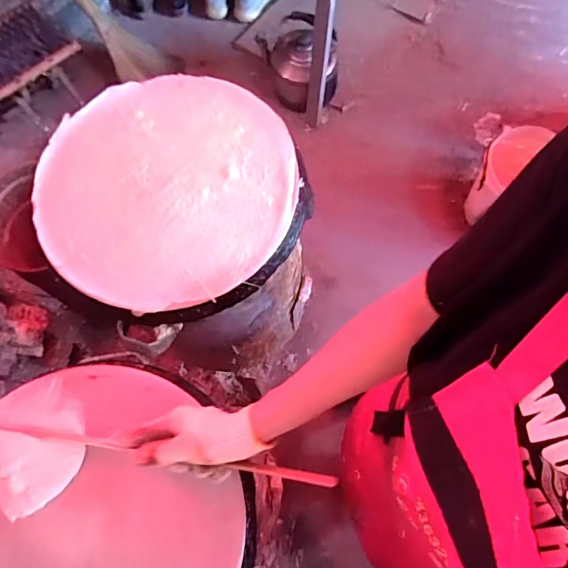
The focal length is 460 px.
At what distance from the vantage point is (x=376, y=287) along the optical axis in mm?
1546

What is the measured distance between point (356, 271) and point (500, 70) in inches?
42.78

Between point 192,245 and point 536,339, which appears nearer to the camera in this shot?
point 536,339

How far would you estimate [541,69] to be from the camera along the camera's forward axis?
1902 millimetres

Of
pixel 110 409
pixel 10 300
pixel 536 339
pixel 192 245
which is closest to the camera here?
pixel 536 339

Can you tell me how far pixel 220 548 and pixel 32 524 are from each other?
227mm

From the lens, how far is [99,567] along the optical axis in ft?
1.727

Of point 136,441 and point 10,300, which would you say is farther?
point 10,300

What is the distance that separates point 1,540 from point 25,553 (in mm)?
33

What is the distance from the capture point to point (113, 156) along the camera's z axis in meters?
0.713

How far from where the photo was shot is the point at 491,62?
1918 mm

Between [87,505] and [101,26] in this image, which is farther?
[101,26]

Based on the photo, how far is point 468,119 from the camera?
1.826m

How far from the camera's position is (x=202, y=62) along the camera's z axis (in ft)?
6.061

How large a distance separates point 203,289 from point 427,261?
113.1 cm

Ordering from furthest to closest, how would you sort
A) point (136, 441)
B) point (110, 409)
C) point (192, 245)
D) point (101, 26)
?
1. point (101, 26)
2. point (192, 245)
3. point (110, 409)
4. point (136, 441)

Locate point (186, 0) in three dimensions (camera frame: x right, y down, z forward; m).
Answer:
(-0.377, -1.116, 2.002)

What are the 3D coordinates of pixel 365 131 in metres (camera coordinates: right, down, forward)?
(0.309, -0.552, 1.769)

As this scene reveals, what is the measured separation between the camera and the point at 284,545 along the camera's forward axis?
1.266m

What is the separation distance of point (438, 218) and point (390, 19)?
3.051 feet

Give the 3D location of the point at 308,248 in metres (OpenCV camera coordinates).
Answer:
(0.087, -0.107, 1.541)

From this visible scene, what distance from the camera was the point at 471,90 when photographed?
187.9 cm

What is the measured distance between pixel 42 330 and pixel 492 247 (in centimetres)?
100.4
